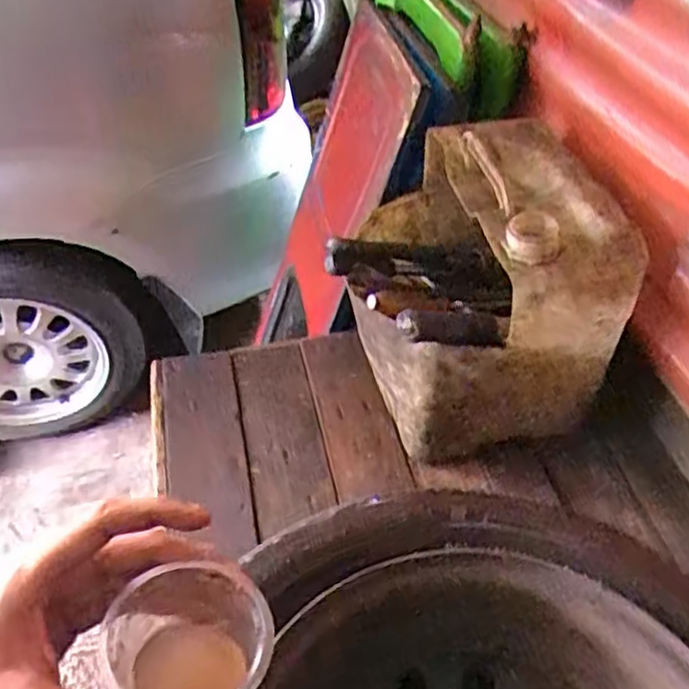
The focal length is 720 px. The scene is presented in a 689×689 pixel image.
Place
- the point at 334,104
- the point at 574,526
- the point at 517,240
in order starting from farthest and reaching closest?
the point at 334,104, the point at 517,240, the point at 574,526

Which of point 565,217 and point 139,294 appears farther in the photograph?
point 139,294

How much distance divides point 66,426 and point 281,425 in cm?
102.0

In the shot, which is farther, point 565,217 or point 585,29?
point 585,29

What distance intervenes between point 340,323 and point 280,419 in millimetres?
189

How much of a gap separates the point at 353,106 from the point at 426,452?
21.90 inches

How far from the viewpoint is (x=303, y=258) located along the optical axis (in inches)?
53.95

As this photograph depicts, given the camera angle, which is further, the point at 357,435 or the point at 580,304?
the point at 357,435

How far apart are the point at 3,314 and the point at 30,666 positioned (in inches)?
55.65

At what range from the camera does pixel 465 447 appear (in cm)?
86.9

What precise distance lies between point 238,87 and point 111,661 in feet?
4.83

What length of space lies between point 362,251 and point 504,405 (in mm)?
243

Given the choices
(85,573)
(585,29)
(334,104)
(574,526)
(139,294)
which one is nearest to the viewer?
(85,573)

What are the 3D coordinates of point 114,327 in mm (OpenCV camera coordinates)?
(-530, -39, 1650)

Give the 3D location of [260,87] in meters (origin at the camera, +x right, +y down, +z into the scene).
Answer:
(-0.192, -0.590, 1.646)

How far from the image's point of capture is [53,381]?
1.71 m

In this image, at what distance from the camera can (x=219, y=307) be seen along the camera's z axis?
182.2cm

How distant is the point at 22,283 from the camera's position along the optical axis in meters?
1.53

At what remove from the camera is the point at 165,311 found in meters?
1.69

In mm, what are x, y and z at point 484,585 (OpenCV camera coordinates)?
(117, 201, 599)

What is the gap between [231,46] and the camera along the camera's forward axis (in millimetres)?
1406

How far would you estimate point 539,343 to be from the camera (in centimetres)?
75.5

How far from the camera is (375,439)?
937 mm
